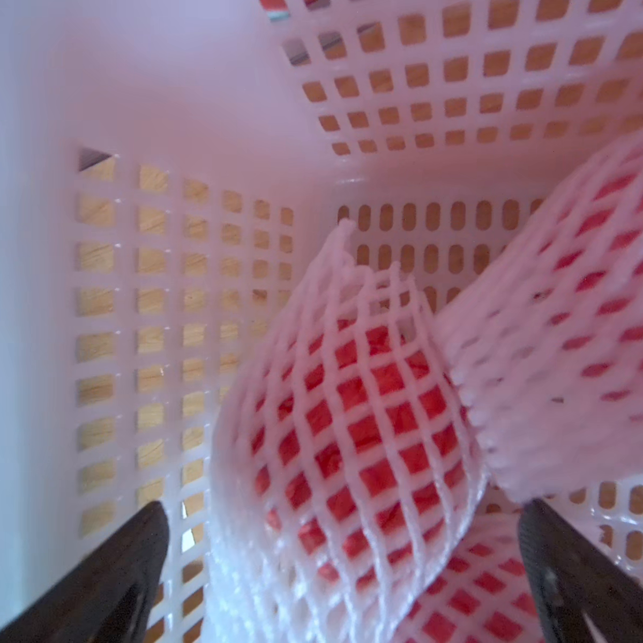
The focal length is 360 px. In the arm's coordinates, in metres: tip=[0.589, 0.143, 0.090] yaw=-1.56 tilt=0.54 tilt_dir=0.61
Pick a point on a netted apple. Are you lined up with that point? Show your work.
Netted apple: at (360, 445)
Going straight down, the gripper lands at: (348, 519)
Error right in the picture ~ 0.006 m
Error up in the picture ~ 0.023 m
Picture right, in the arm's axes = (cos(yaw), sin(yaw)) = (cos(-1.56), sin(-1.56)) = (0.011, -1.000)
Picture up, in the arm's axes = (-sin(yaw), cos(yaw)) = (1.000, 0.011)
Move = error right * picture right + error up * picture up = 0.006 * (0.011, -1.000) + 0.023 * (1.000, 0.011) = (0.023, -0.006) m
Target = tip + move = (0.589, 0.143) + (0.023, -0.006) = (0.612, 0.137) m
Distance to move = sqrt(0.023**2 + (-0.006)**2) = 0.024 m
Lined up (within 0.02 m)? 0.024 >= 0.02, so no
